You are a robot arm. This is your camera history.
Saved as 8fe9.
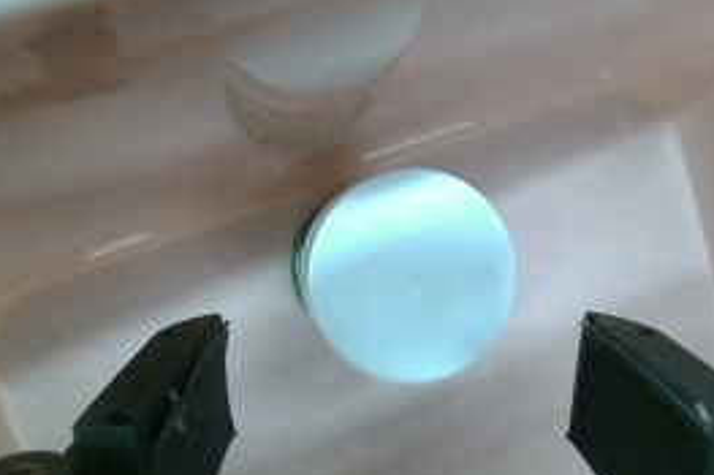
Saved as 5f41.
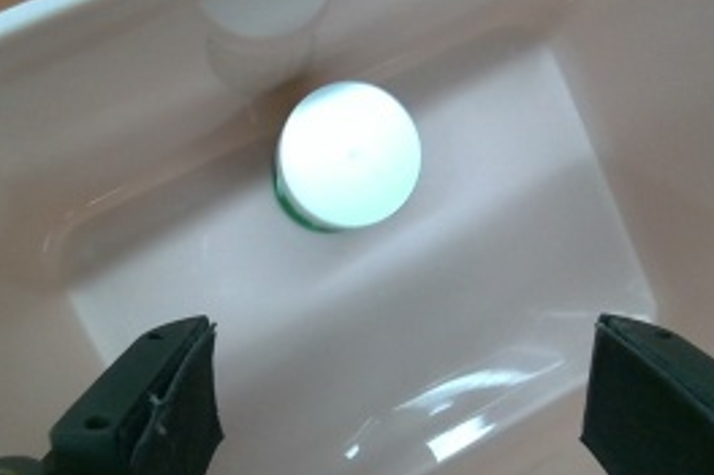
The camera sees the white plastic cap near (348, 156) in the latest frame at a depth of 164 mm.
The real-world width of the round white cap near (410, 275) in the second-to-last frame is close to 40 mm.
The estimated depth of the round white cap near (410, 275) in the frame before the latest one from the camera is 109 mm.
